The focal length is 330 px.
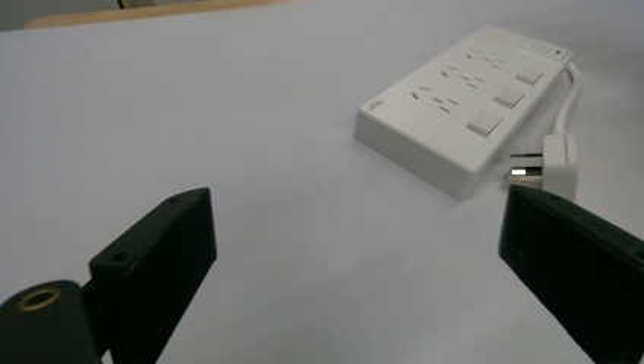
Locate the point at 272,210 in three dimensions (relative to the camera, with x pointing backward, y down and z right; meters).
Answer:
(-0.190, 0.016, -0.029)

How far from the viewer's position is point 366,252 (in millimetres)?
175

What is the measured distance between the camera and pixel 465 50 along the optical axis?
286 millimetres

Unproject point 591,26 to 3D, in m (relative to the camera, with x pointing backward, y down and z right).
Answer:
(-0.408, -0.195, 0.336)

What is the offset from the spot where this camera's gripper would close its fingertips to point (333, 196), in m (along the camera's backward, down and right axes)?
(-0.086, 0.001, -0.003)

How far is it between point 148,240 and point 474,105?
0.740ft

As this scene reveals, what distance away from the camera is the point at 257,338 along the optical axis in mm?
143

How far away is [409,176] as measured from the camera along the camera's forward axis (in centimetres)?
21.4

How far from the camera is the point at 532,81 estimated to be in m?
0.255

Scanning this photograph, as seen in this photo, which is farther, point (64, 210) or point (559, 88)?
point (559, 88)

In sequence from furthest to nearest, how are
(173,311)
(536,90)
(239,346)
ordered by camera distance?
(536,90) > (239,346) > (173,311)

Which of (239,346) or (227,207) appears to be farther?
(227,207)

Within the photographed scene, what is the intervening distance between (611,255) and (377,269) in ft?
0.370

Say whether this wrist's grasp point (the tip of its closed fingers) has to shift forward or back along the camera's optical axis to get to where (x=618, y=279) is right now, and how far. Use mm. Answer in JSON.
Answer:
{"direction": "back", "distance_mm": 51}

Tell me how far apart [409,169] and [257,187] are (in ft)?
0.322

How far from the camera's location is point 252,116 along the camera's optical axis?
24.8 centimetres

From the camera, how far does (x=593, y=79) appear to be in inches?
12.39

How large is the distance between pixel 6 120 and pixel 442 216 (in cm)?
30.1

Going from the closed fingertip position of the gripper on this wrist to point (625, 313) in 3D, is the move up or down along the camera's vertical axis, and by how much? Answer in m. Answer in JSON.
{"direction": "down", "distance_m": 0.017}

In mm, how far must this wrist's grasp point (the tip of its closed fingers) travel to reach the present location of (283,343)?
73

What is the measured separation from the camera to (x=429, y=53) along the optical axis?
332mm

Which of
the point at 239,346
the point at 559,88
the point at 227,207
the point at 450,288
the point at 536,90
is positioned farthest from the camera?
the point at 559,88

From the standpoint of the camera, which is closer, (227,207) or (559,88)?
(227,207)

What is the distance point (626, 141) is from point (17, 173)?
0.423m

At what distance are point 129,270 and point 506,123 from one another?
0.758 ft

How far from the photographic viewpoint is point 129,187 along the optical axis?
0.196 metres

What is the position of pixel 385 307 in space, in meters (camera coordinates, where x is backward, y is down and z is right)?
(-0.155, 0.059, 0.030)
